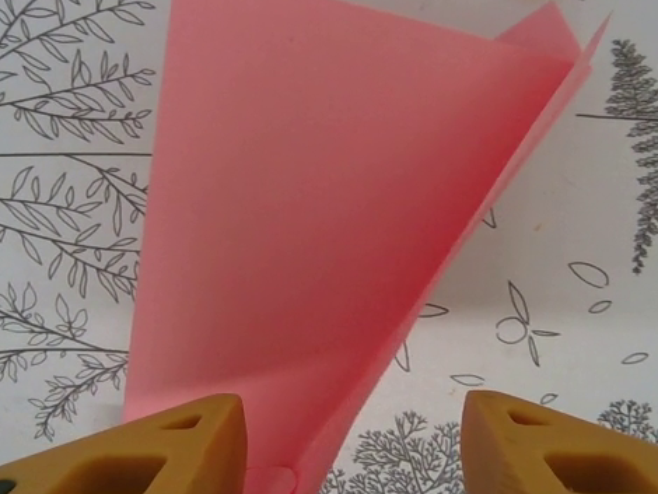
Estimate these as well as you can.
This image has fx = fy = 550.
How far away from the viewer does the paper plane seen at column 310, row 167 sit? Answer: approx. 4.3 inches
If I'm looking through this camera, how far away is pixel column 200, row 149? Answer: approx. 4.4 inches
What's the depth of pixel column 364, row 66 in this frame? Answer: approx. 4.1 inches
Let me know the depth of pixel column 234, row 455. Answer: approx. 3.5 inches
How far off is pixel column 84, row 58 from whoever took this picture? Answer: approx. 4.4 inches
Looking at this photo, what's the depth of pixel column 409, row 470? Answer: approx. 5.2 inches
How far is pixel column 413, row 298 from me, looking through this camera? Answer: approx. 4.7 inches
